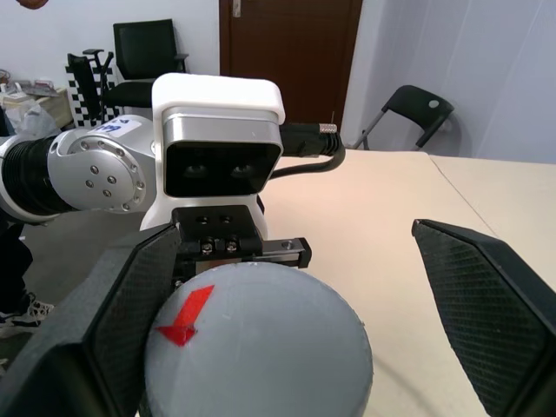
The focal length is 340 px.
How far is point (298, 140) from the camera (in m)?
0.162
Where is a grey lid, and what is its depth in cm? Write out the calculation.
Pixel: (279, 347)
Opposite edges: (148, 340), (367, 340)
Span in the image = 367 - 148 = 219 px
True span: about 4.7 cm
Depth = focal length * true span / span in the image = 340 * 4.7 / 219 = 7.3 cm
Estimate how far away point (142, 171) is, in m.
0.217
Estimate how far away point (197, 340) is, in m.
0.070
